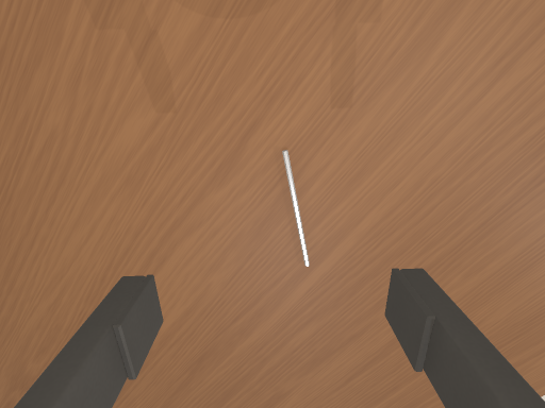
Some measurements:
From this vantage point, how far off is the spot at pixel (17, 57) (centimeters)?
13.5
i need the depth for the spot at pixel (377, 106)
Answer in centimeters.
14.8
I want to know how far the spot at pixel (214, 143) is from the camera. Answer in centimeters.
15.4
If I'm looking through this camera, how far away is the spot at pixel (376, 140) (centimeters)?
15.5
